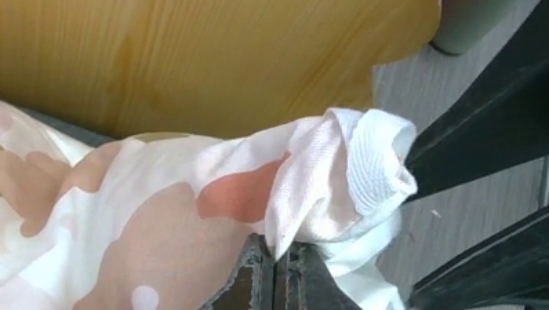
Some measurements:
- I wonder if the point at x=65, y=113 is further away from the camera than the point at x=367, y=48.
= yes
- camera to the point at x=124, y=57 distance pls
I need it in mm.
= 276
- Can you tell me which is farther away, the point at x=403, y=123 or the point at x=133, y=244?
= point at x=133, y=244
- Length of the straight line joining the point at x=275, y=149 and the point at x=124, y=57 (mm)?
= 146
- Estimate the distance between the camera and the point at x=275, y=149. I need it in mm.
= 155
- Tell me the distance from the viewpoint to the point at x=440, y=160. I need it in mm.
= 184
